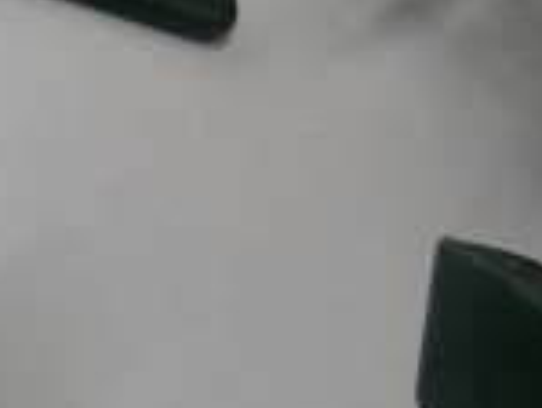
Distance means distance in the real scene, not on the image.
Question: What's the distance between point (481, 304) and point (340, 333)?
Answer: about 0.120 metres

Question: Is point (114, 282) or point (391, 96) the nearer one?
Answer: point (114, 282)

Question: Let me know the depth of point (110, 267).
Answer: about 0.192 metres

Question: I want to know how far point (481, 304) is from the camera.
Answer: about 0.104 metres

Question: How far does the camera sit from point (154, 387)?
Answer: about 0.178 metres

